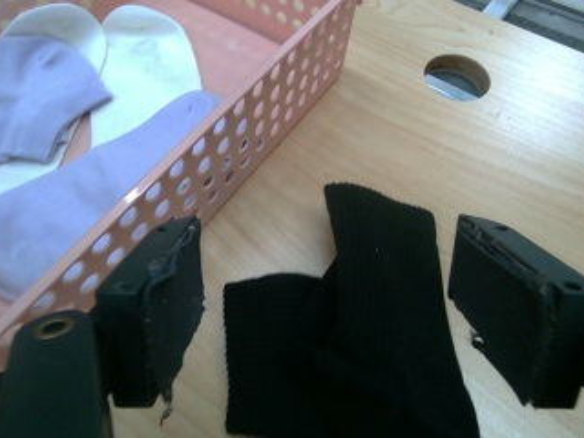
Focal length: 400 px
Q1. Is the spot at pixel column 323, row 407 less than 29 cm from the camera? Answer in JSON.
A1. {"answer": true}

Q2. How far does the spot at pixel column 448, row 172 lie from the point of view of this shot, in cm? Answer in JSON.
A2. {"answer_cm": 26}

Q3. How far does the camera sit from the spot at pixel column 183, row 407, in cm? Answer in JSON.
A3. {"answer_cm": 20}

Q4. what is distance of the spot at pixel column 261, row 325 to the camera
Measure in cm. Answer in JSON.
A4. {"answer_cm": 19}

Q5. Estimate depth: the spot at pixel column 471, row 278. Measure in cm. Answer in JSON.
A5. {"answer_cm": 9}

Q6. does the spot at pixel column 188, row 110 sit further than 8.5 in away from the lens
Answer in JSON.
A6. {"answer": true}

